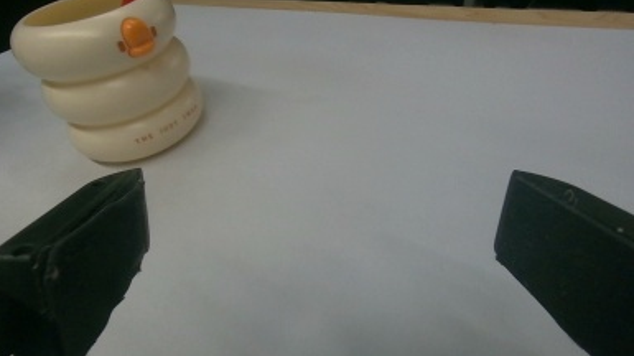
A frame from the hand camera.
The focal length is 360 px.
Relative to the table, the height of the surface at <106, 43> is 0.086 m.
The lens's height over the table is 0.150 m.
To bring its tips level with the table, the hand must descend 0.072 m.
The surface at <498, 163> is 0.000 m above the table.
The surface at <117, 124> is 0.033 m above the table.
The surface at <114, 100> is 0.052 m above the table.
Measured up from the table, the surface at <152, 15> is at 0.090 m.
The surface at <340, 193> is 0.000 m above the table.
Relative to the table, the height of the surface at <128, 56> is 0.076 m.
